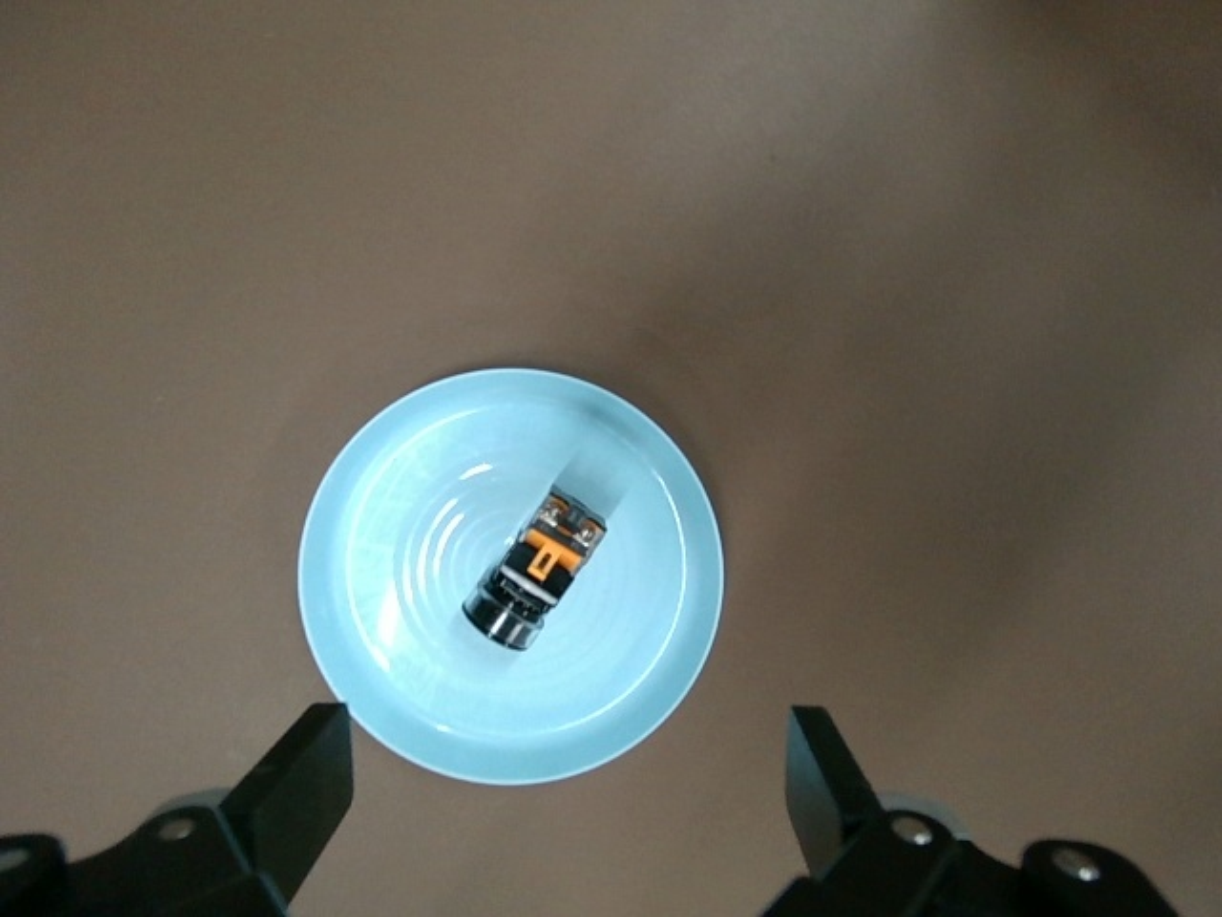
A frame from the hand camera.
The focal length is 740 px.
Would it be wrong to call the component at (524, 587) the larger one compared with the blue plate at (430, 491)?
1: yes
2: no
1
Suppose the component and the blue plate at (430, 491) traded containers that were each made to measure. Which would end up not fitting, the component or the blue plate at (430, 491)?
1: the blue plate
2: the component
1
